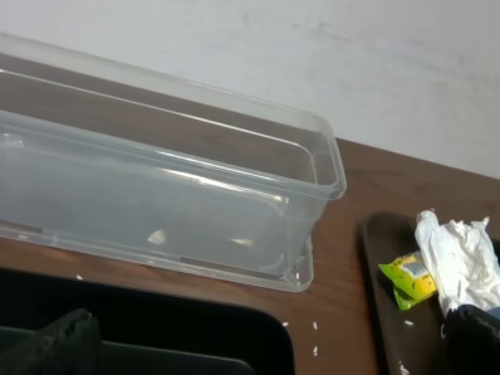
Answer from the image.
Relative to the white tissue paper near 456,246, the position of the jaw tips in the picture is lower.
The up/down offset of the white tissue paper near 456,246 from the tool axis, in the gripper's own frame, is 13.9 cm down.
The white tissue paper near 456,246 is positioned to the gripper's right.
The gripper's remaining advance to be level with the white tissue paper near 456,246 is 23.5 cm.
